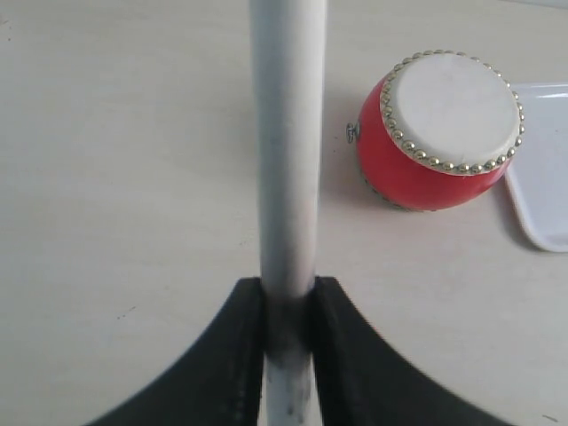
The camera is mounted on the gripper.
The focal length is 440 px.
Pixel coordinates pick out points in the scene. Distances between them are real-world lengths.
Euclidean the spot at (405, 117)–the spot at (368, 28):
22.4 cm
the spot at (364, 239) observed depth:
42.6 cm
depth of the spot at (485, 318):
40.5 cm
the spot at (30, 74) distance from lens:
47.4 cm
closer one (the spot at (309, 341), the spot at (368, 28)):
the spot at (309, 341)
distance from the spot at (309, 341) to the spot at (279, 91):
6.4 cm
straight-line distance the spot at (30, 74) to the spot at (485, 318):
52.2 cm
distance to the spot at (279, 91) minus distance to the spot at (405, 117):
-27.8 cm
